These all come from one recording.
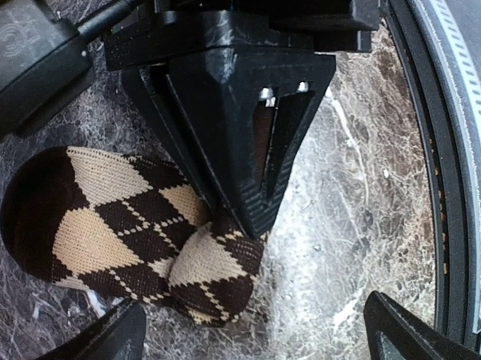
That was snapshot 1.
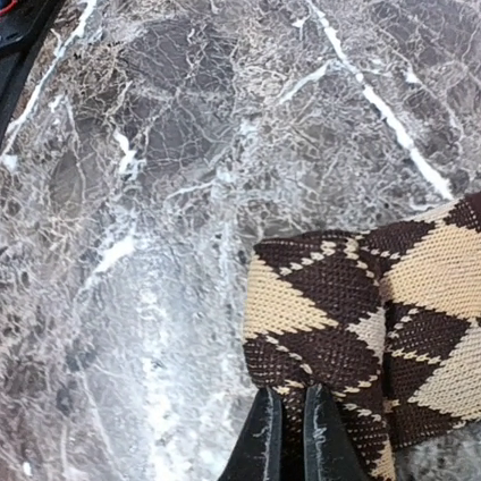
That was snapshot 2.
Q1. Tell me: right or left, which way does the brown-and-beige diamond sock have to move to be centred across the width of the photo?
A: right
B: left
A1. B

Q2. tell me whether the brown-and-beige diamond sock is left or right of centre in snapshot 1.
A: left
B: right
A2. A

